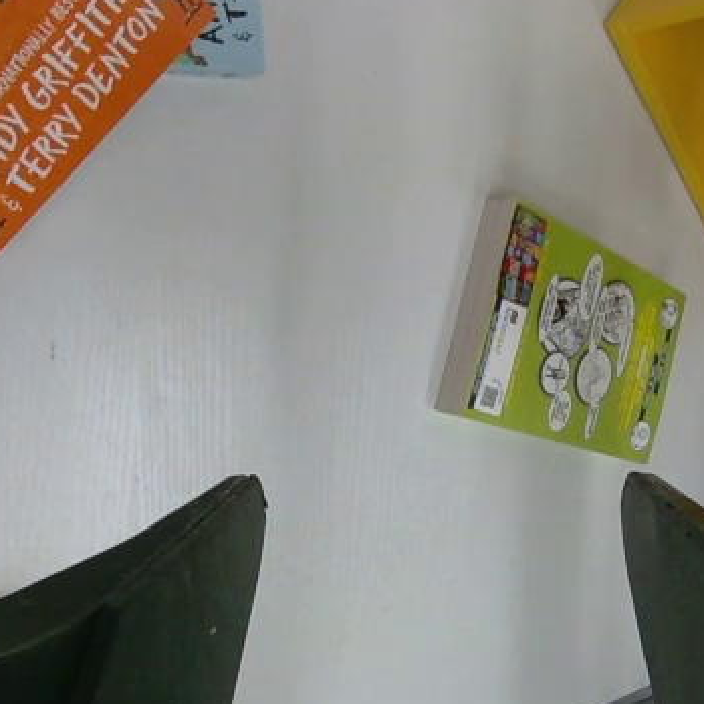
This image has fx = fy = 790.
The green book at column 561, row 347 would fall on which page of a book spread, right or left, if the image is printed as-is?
right
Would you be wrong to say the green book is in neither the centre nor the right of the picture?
yes
